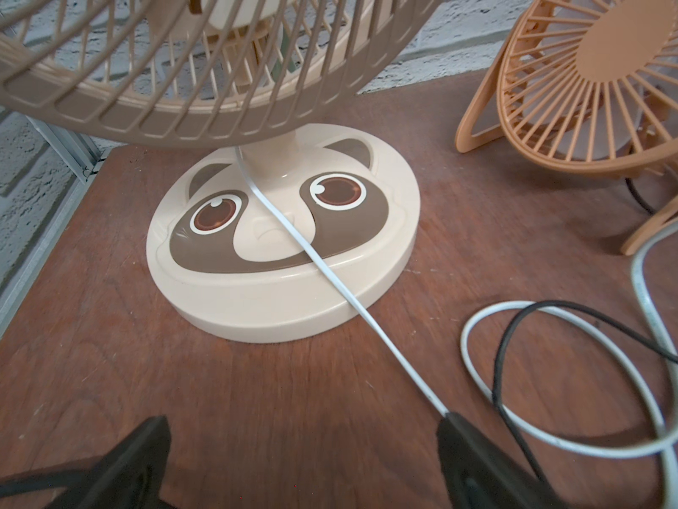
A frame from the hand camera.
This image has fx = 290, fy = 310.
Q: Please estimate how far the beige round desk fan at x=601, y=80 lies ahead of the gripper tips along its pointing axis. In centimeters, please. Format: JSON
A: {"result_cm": 13.0}
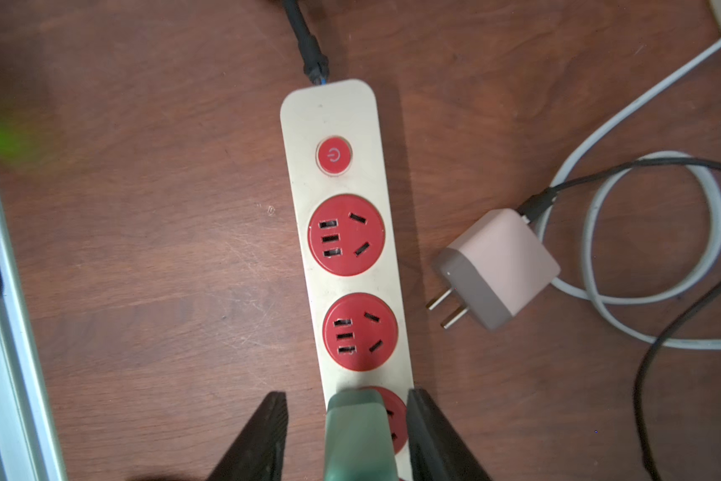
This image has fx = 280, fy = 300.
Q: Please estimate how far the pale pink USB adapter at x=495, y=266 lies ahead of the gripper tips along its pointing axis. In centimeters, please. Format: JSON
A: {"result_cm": 5.0}
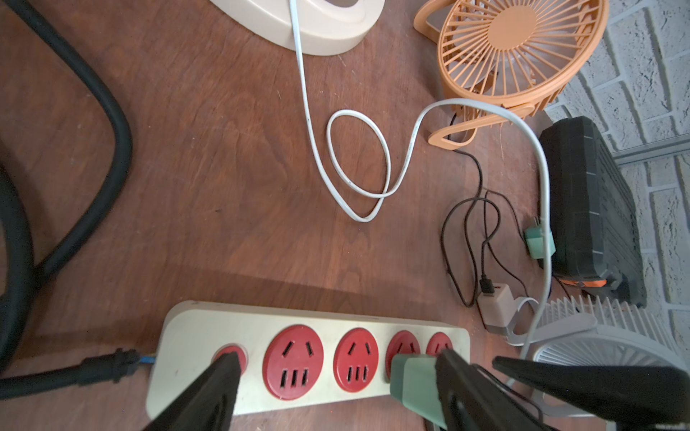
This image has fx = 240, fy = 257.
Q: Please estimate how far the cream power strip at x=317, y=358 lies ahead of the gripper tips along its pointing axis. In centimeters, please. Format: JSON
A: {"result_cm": 2.8}
